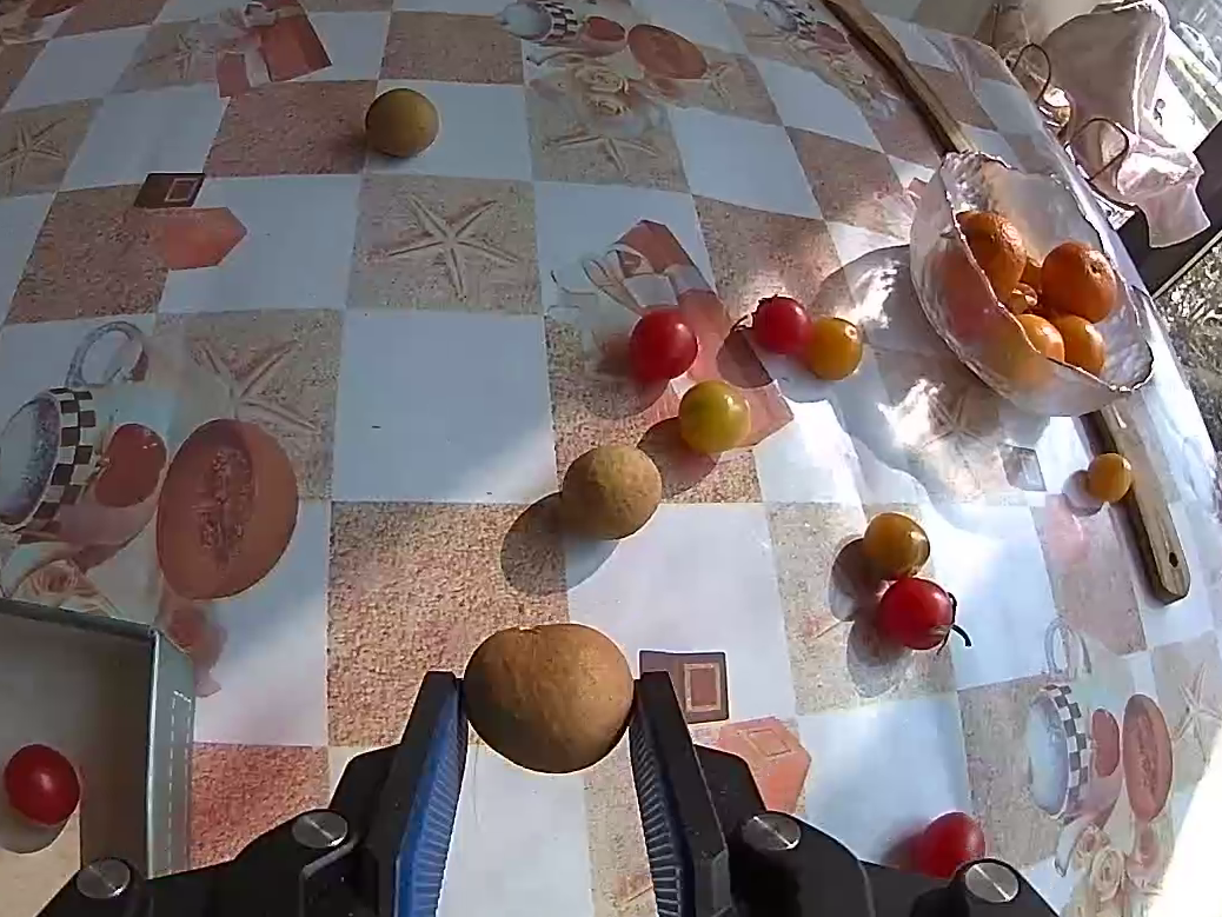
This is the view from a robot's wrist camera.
Which object, the round tan fruit at (544,692) or the red tomato at (41,783), has more distance to the camera? Tell me briefly.
=> The red tomato, it's more distant.
Confirm or deny: the round tan fruit at (544,692) is wider than 4.3 cm. Reply YES or NO.
=> NO
